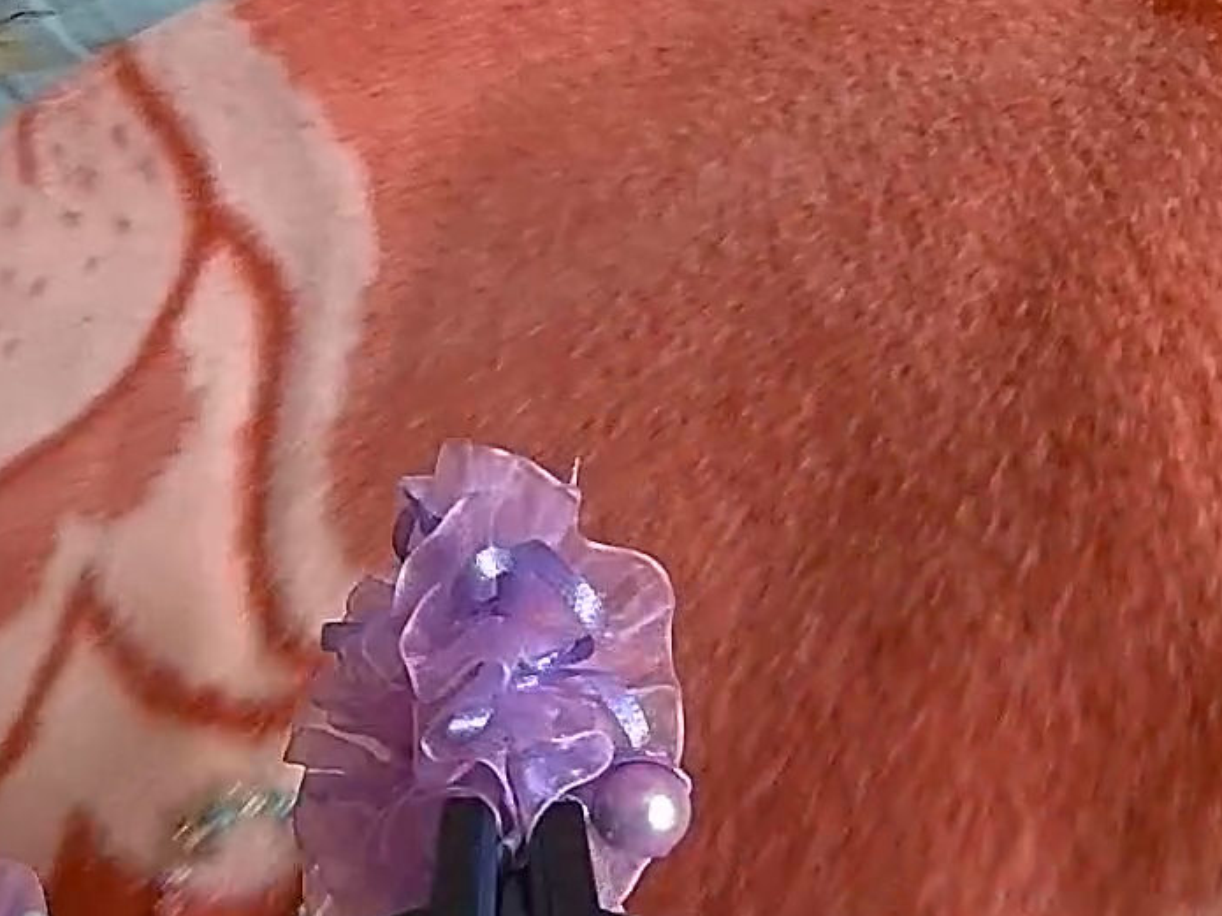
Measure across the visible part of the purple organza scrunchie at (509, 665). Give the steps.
Actual span: about 4.8 cm
Opposite edges: (309, 702), (671, 671)
Apparent span = sqrt((671 - 309)^2 + (702 - 671)^2) = 363 px
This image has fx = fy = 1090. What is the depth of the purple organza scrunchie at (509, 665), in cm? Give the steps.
Depth = focal length * actual span / apparent span = 1090 * 4.8 / 363 = 14.4 cm
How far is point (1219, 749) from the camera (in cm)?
13.4
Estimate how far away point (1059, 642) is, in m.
0.159
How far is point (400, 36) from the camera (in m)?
0.321
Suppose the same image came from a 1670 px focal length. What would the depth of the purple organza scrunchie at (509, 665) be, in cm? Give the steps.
Depth = focal length * actual span / apparent span = 1670 * 4.8 / 363 = 22.1 cm
